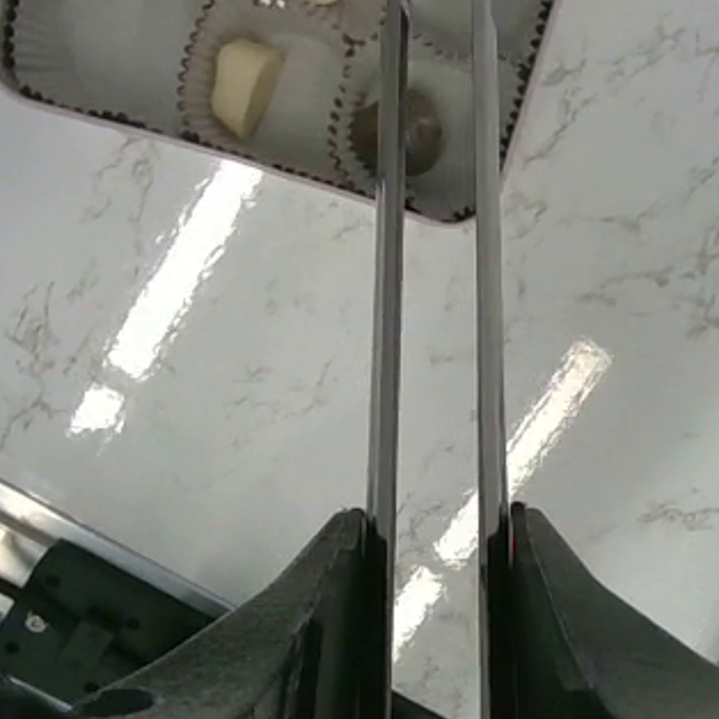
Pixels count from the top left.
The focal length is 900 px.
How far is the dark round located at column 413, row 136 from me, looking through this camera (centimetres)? 34.4 centimetres
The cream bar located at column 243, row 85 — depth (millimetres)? 324 millimetres
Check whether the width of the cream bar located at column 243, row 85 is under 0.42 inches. no
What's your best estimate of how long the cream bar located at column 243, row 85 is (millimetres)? 32 millimetres
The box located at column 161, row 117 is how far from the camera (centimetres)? 32.2 centimetres
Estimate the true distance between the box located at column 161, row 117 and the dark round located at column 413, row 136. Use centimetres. 9.3 centimetres
